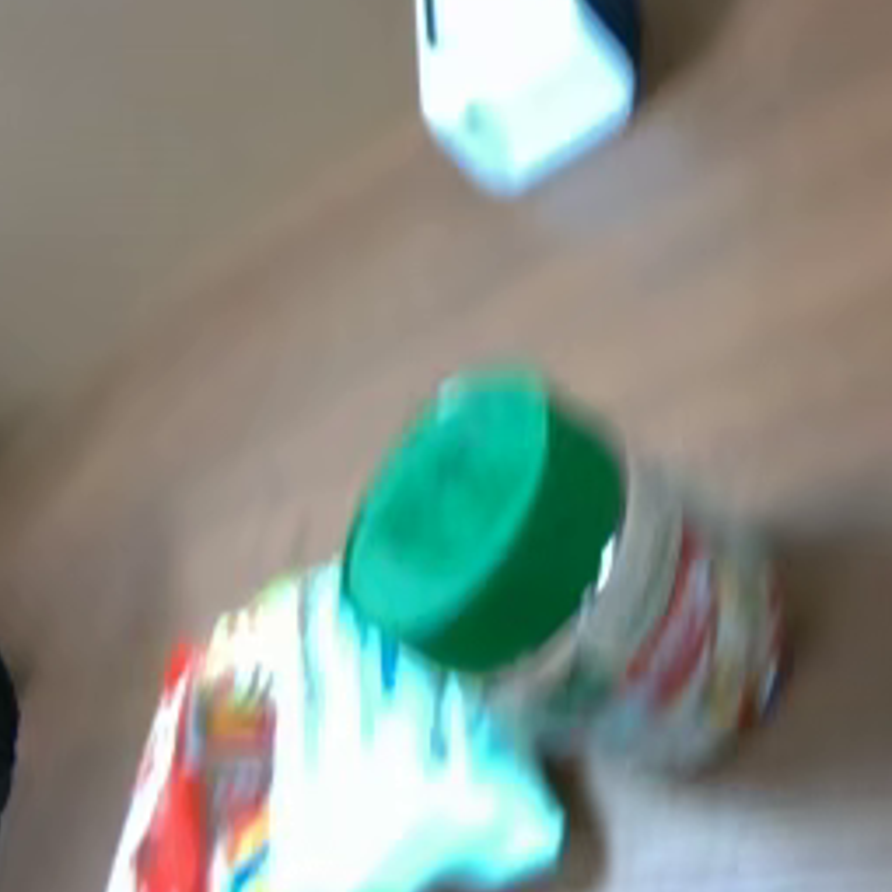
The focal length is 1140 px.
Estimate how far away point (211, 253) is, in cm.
82.8
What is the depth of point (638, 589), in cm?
23.0
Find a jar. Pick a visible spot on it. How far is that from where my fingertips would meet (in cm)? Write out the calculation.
Where the fingertips would meet: pixel (557, 706), depth: about 9.5 cm
Jar: pixel (543, 561), depth: about 21.8 cm
Ahead = object depth - fingertip depth = 21.8 - 9.5 = 12.3 cm
Right of the fingertips: about -0.3 cm
Down from the fingertips: about 1.7 cm
Total distance = sqrt(ahead^2 + right^2 + down^2) = sqrt(12.3^2 + (-0.3)^2 + 1.7^2) = 12.4 cm
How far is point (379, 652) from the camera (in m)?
0.32
